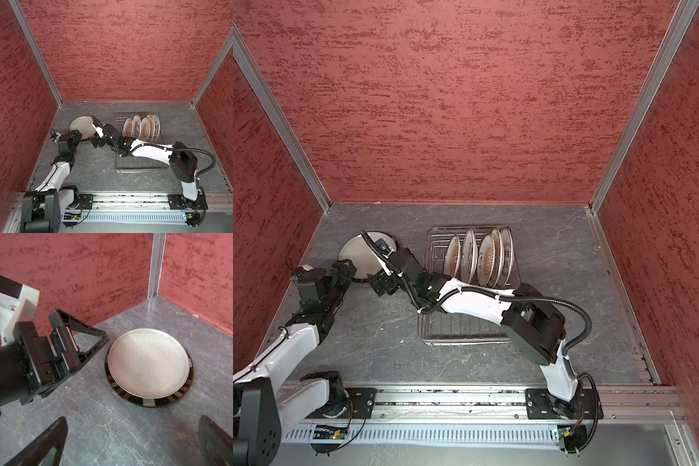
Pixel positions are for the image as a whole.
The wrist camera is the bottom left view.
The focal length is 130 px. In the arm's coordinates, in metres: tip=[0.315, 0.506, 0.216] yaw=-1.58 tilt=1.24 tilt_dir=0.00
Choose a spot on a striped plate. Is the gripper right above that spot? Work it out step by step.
Striped plate: at (149, 403)
Where the gripper would land: (131, 463)
Offset right in the image ≈ 0.039 m
Offset up in the image ≈ 0.088 m
Image right, in the arm's axes = (cos(yaw), sin(yaw)) = (cos(-1.58), sin(-1.58)) = (-0.009, -1.000)
Image up, in the arm's axes = (-sin(yaw), cos(yaw)) = (1.000, -0.009)
Move = offset right · image right + offset up · image up = 0.039 · (-0.009, -1.000) + 0.088 · (1.000, -0.009) = (0.088, -0.040) m
New position = tip + move = (0.315, 0.506) + (0.088, -0.040) = (0.403, 0.466) m
Length of the move = √(0.088² + (-0.040)²) = 0.097 m
Lined up (within 0.02 m)? 0.097 ≥ 0.02, so no
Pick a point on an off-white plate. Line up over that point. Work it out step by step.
Off-white plate: at (148, 363)
Where the gripper would land: (131, 463)
Offset right in the image ≈ 0.047 m
Offset up in the image ≈ 0.191 m
Image right, in the arm's axes = (cos(yaw), sin(yaw)) = (cos(-1.58), sin(-1.58)) = (-0.009, -1.000)
Image up, in the arm's axes = (-sin(yaw), cos(yaw)) = (1.000, -0.009)
Move = offset right · image right + offset up · image up = 0.047 · (-0.009, -1.000) + 0.191 · (1.000, -0.009) = (0.191, -0.049) m
New position = tip + move = (0.315, 0.506) + (0.191, -0.049) = (0.506, 0.457) m
Length of the move = √(0.191² + (-0.049)²) = 0.197 m
Lined up to begin with (within 0.02 m)? 0.197 ≥ 0.02, so no
